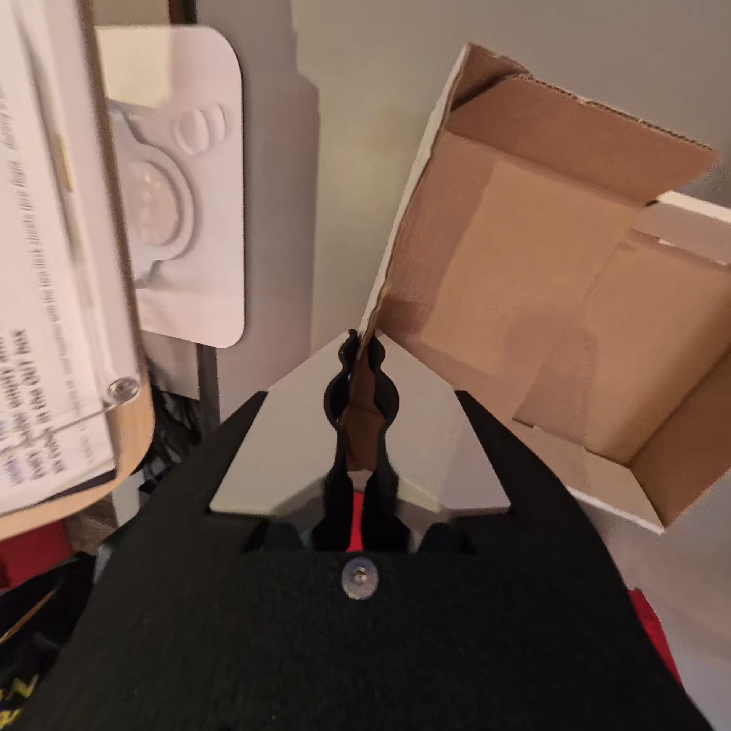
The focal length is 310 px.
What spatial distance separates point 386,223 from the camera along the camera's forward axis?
0.715 ft

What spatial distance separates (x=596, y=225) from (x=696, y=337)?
10.9 cm

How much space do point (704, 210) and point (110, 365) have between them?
0.884 ft

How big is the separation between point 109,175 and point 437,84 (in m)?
0.18

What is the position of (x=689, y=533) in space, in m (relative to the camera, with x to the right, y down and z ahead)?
(0.240, 0.124, 0.228)

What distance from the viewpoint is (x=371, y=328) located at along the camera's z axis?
0.415ft

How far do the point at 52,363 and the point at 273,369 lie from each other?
15.6 centimetres

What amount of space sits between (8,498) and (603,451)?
0.34 metres

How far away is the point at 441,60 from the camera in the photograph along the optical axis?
181mm

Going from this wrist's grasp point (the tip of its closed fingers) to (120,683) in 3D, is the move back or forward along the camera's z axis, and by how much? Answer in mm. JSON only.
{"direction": "back", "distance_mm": 113}

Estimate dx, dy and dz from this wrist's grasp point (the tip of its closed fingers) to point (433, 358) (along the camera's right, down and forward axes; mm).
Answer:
(39, 11, 20)

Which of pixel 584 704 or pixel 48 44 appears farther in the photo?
pixel 48 44

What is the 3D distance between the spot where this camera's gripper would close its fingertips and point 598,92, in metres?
0.19

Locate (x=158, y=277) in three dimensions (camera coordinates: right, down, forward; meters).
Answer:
(-0.189, -0.080, 0.280)

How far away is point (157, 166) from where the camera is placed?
0.24 meters

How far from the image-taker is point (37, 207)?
0.391ft

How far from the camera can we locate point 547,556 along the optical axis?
0.06 meters

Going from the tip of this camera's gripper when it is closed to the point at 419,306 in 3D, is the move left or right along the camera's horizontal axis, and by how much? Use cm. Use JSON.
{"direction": "right", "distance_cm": 2.8}

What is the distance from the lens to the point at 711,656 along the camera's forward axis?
0.25m

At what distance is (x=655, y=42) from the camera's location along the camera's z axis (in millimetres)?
156

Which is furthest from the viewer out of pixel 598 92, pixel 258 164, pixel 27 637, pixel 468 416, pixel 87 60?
pixel 27 637

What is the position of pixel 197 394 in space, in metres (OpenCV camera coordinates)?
(-0.175, 0.030, 0.319)

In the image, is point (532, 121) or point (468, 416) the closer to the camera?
point (468, 416)

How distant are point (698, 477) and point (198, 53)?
410mm

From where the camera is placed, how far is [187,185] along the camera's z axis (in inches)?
9.48

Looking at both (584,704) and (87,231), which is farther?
(87,231)

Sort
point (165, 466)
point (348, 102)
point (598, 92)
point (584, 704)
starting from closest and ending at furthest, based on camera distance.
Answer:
point (584, 704) → point (598, 92) → point (348, 102) → point (165, 466)
